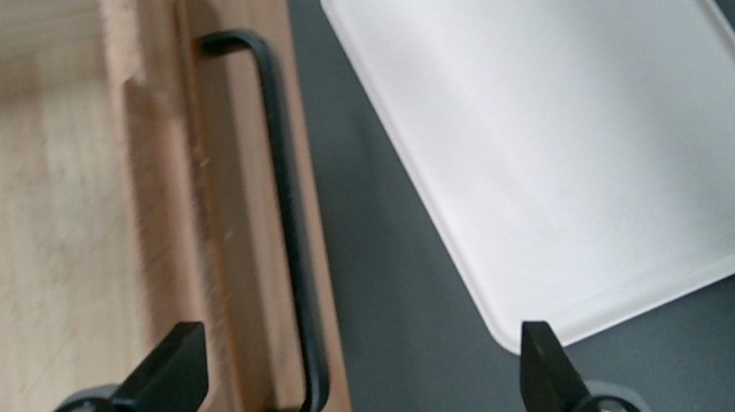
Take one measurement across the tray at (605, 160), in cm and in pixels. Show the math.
True span ≈ 27.9 cm
Opposite edges: (420, 193), (715, 5)
Span in pixels = √((715 - 420)² + (193 - 5)²) = 350 px
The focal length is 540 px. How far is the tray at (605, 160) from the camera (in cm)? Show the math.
Depth = focal length · true span / span in pixels = 540 · 27.9 / 350 = 43.0 cm
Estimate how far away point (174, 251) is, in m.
0.20
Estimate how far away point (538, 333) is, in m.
0.13
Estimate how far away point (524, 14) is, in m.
0.45
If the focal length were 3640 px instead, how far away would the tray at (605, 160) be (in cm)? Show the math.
Depth = focal length · true span / span in pixels = 3640 · 27.9 / 350 = 290.2 cm
